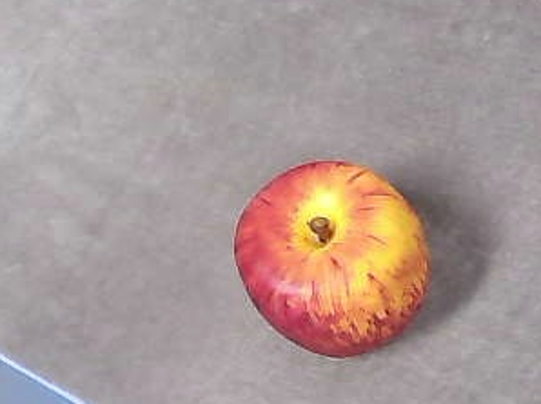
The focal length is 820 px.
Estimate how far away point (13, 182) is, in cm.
45.4
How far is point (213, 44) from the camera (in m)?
0.424
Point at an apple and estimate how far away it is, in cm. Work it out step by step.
Location: (333, 258)
Edge pixels: (263, 186), (405, 328)
Apparent size = sqrt((405 - 263)^2 + (328 - 186)^2) = 201 px
Actual size: about 7.6 cm
Distance = focal length * actual size / apparent size = 820 * 7.6 / 201 = 31.0 cm
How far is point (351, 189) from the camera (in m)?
0.298
